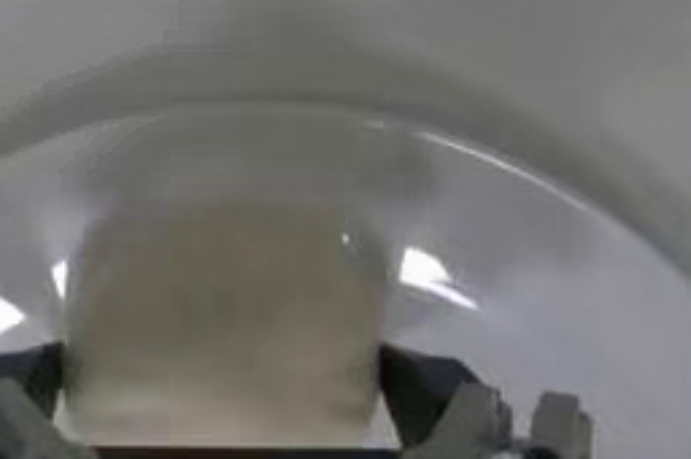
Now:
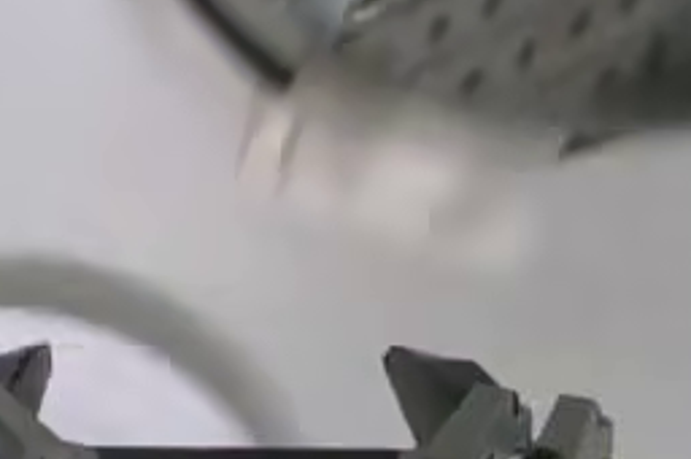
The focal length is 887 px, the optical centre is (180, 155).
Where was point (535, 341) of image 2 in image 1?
out of view
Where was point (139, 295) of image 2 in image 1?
[390, 77]
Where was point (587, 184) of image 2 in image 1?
out of view
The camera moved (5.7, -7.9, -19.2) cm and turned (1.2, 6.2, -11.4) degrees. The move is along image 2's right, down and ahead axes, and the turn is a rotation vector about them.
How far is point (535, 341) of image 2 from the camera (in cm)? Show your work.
Match in image 1: out of view, so can't triangulate
Depth ~ 47.4 cm
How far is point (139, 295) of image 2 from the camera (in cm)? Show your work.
Match in image 1: (390, 77)
Lens distortion: small
Without the rotation = (390, 77) rotated by (-1.2, -6.2, 11.4) degrees = (300, 130)
Shift in y = 130 - 295 = -165 px
Pixels from centre = 130 - 155 = -25 px
Depth = (focal length * move down - pixels from centre * move ahead) / shift = (887 * (-7.9) - (-25) * (-19.2)) / (-165) = (-7007.3 - 480) / (-165) = -7487.3 / (-165) = 45.4 cm
